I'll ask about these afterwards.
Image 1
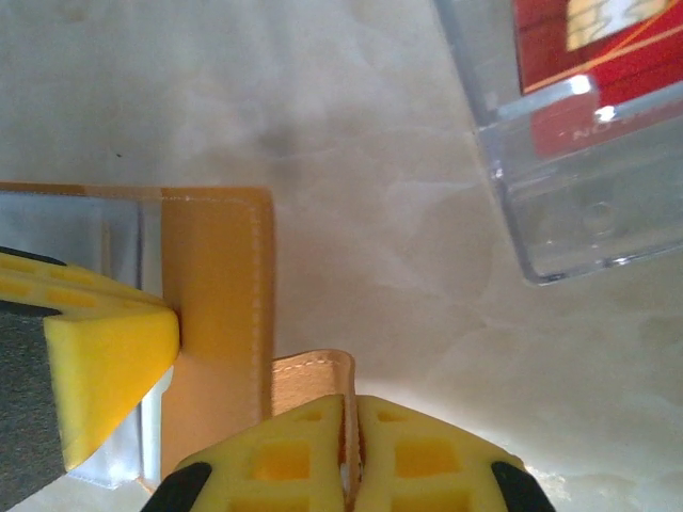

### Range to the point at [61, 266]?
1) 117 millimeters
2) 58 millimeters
1

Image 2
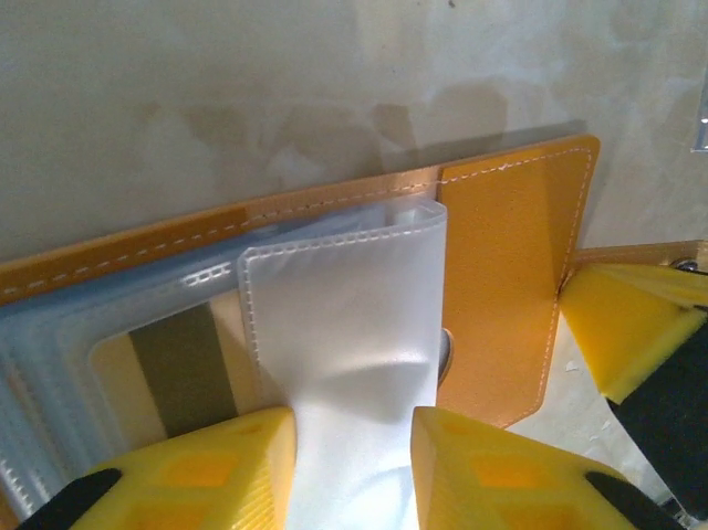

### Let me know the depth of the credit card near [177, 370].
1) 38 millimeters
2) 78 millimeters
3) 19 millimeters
2

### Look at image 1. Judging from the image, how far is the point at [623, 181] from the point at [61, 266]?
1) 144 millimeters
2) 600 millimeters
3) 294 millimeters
1

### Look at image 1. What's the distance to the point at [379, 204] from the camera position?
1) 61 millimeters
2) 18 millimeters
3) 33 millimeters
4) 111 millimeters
4

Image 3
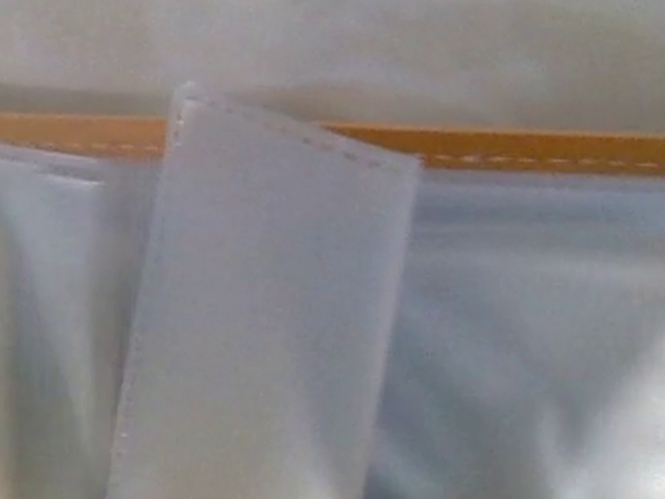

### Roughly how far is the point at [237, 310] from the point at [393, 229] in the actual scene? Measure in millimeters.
18 millimeters.

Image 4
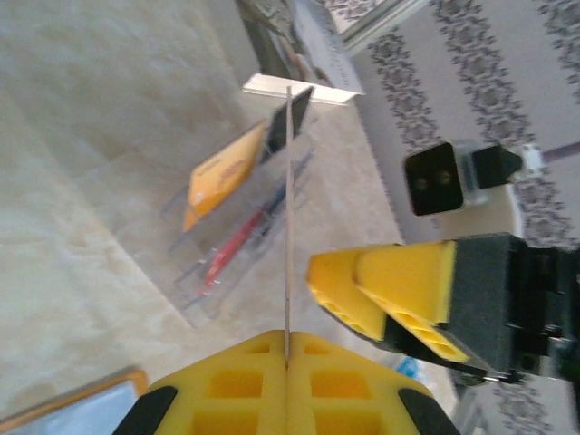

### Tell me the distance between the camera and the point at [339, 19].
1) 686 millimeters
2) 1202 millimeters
1

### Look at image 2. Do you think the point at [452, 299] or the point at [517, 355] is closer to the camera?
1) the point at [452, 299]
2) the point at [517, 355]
1

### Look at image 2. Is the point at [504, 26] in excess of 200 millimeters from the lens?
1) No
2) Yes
1

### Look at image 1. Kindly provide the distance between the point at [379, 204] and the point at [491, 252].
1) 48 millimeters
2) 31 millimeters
2

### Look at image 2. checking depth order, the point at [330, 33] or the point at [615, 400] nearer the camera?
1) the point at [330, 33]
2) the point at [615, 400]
1

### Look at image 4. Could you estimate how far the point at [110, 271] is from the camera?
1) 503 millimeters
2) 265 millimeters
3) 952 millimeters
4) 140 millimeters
2

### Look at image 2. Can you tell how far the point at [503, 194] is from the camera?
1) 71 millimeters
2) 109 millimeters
2

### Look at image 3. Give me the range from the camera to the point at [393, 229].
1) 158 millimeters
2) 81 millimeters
2

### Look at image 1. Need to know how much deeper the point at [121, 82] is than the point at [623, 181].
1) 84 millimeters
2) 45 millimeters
2

